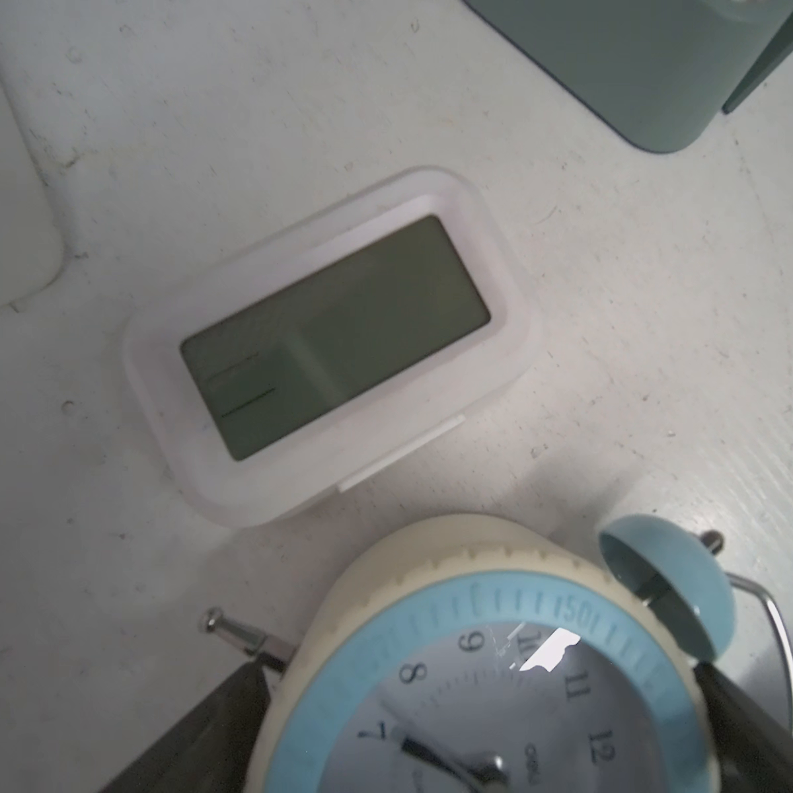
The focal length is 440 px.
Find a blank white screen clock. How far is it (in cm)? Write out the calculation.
Position in the image: (334, 343)
Edges: (157, 438), (513, 260)
Span in pixels = √((513 - 157)² + (438 - 260)²) = 398 px
Actual span ≈ 10.5 cm
Depth = focal length · actual span / span in pixels = 440 · 10.5 / 398 = 11.6 cm
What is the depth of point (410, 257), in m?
0.123
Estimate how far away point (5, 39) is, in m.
0.132
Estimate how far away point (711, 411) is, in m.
0.139
